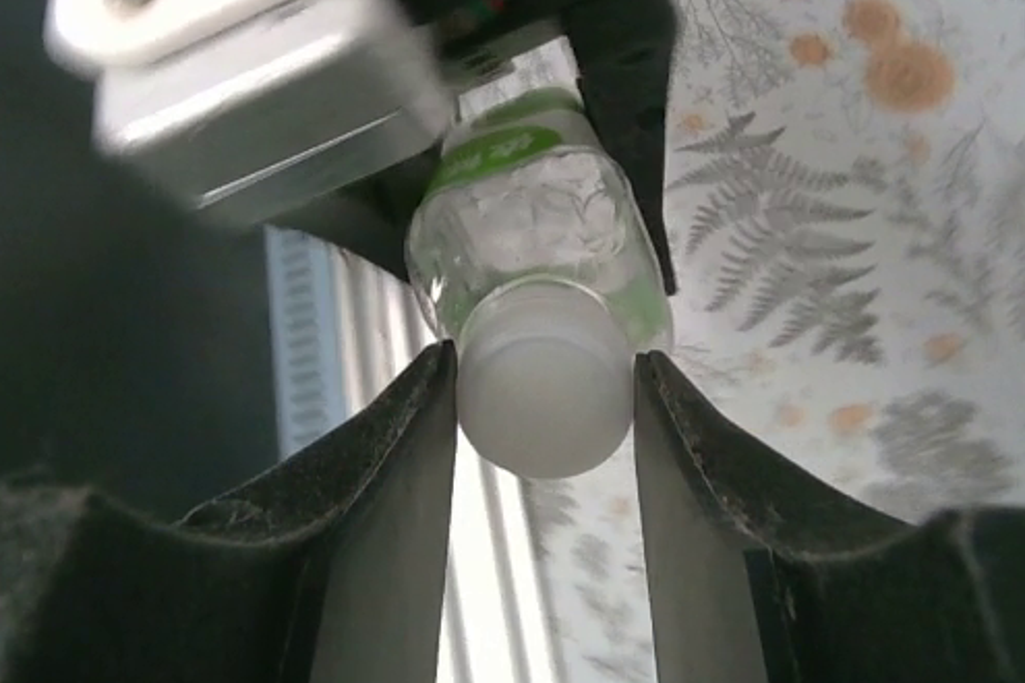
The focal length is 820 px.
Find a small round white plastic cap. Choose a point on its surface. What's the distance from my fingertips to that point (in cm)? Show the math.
Where the fingertips would meet: pixel (547, 364), depth ≈ 14.9 cm
Small round white plastic cap: pixel (545, 406), depth ≈ 13.7 cm
Forward = object depth − fingertip depth = 13.7 − 14.9 = -1.2 cm
Right of the fingertips ≈ 0.0 cm
Down from the fingertips ≈ 0.6 cm
Straight-line distance = √(forward² + right² + down²) = √((-1.2)² + 0.0² + 0.6²) = 1.3 cm
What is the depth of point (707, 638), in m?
0.08
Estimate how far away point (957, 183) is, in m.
0.42
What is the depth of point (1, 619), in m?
0.03
